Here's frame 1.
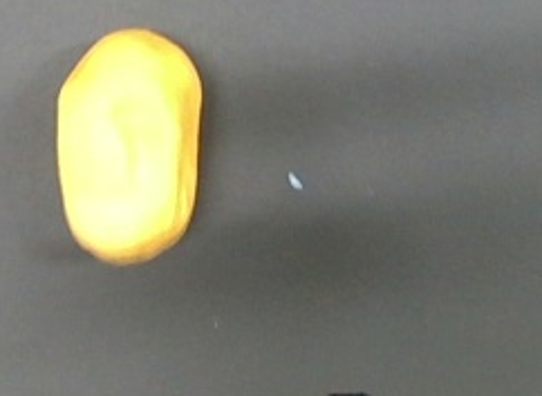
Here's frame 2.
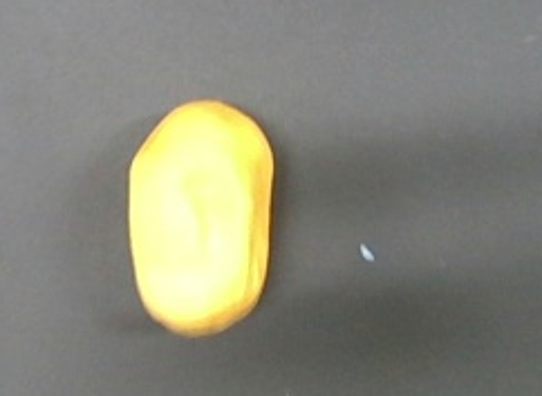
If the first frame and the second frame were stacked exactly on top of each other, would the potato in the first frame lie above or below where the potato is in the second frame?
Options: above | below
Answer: above
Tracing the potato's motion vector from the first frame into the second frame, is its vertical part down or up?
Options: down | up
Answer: down
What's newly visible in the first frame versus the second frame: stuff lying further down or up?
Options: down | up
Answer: down
